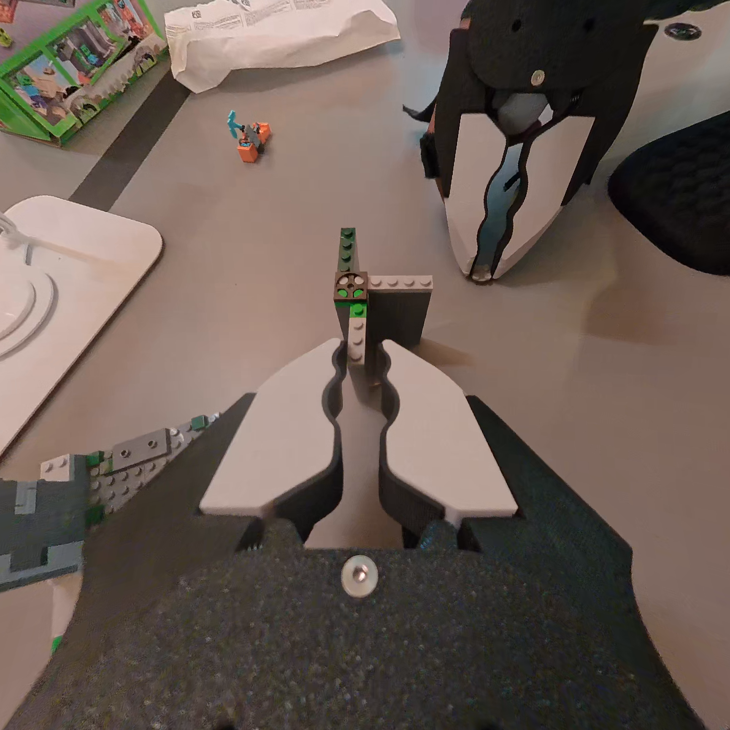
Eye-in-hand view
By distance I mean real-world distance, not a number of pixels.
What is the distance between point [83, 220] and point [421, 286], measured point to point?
about 31.0 cm
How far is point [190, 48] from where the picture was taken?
about 30.5 cm
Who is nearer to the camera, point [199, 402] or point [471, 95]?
point [471, 95]
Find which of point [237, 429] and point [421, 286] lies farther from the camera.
point [421, 286]
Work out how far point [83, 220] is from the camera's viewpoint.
about 26.8 cm
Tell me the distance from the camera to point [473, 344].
about 20.8 cm
